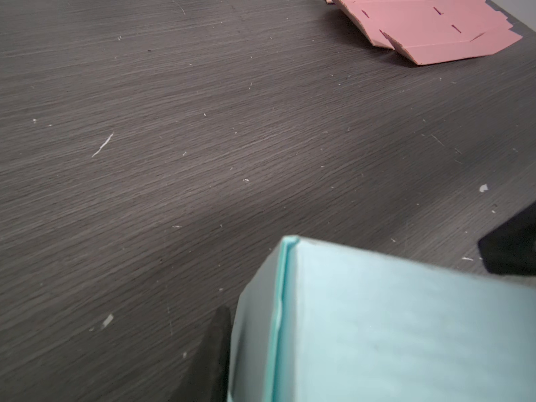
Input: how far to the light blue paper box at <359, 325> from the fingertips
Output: I'd put it at 6 cm.
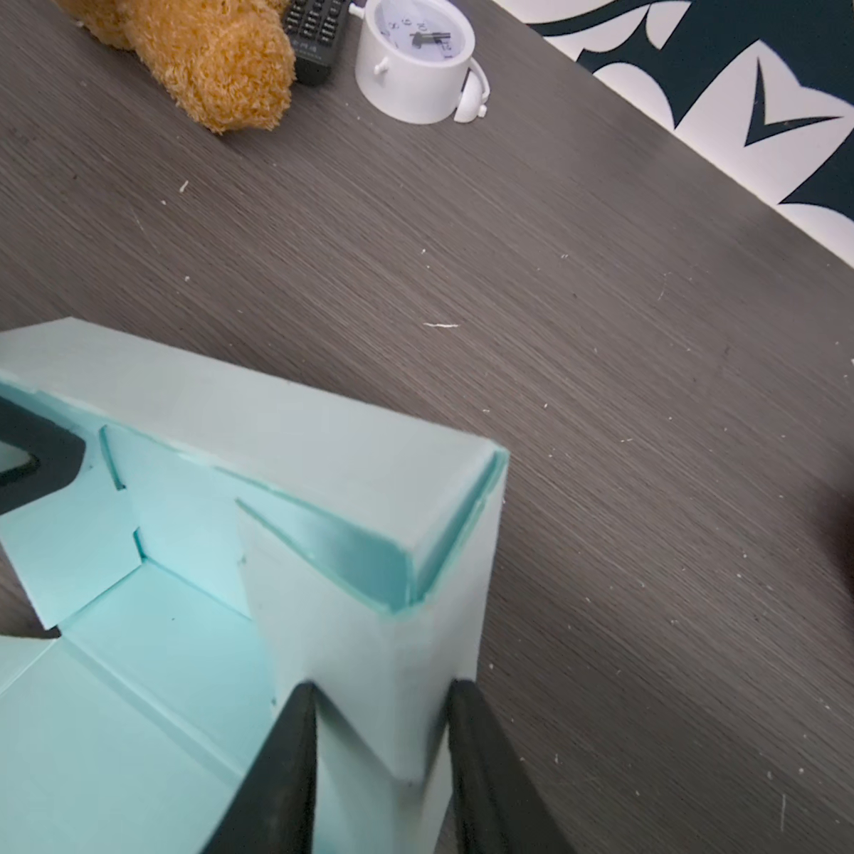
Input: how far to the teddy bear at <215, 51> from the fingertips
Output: I'd put it at 31 cm.
